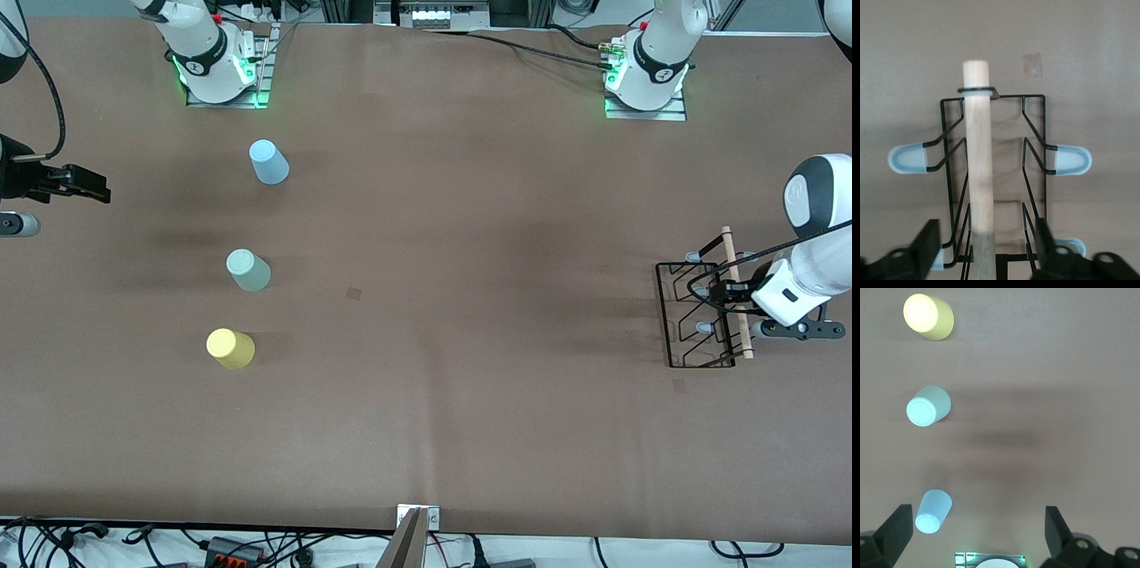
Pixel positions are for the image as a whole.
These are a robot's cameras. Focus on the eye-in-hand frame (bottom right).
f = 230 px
the blue cup located at (934, 511) width (centimeters):
6
the yellow cup located at (927, 316) distance from lens (centimeters):
36
measured depth of the blue cup located at (934, 511) (centimeters):
51
